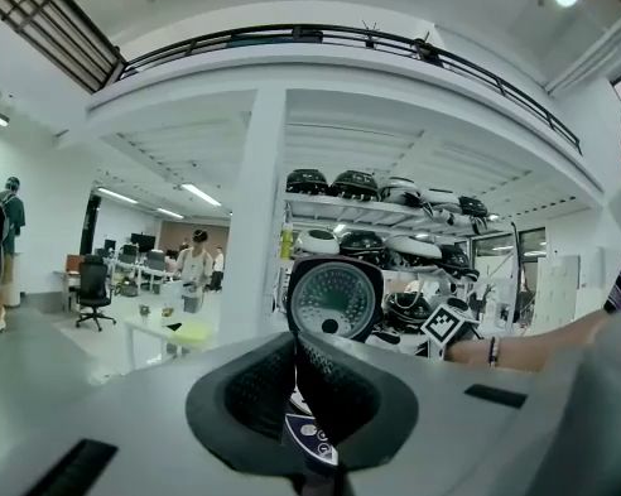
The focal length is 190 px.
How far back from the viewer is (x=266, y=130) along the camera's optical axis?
1088mm

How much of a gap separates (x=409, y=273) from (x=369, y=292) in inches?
31.12

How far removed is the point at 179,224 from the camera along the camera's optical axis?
522.5cm

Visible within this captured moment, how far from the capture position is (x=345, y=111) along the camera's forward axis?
1344mm

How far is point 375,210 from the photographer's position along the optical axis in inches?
47.68

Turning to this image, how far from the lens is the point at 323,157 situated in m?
2.55

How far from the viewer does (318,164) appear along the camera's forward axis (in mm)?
2773

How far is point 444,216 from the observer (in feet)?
3.71

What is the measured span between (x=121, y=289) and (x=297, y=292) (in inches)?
229.95

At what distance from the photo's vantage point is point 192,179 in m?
3.48

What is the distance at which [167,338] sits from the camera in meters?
1.15

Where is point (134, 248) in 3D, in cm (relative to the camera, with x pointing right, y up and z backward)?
(-484.0, -3.1, -404.2)

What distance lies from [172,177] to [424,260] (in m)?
4.32

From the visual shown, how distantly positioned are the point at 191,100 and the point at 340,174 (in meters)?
1.39

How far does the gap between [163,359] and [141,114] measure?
2701mm

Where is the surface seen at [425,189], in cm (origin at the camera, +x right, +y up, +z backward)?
(88.2, 43.3, -131.8)

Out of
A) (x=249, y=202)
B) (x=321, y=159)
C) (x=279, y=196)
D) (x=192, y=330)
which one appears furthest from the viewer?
(x=321, y=159)

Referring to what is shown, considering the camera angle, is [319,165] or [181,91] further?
[319,165]

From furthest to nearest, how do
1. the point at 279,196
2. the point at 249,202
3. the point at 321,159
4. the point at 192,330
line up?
the point at 321,159, the point at 192,330, the point at 279,196, the point at 249,202

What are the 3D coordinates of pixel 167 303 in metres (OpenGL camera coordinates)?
(-1.335, -0.538, -1.481)

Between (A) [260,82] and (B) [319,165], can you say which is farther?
(B) [319,165]

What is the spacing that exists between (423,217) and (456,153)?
1.61 meters

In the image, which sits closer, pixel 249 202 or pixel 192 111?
pixel 249 202
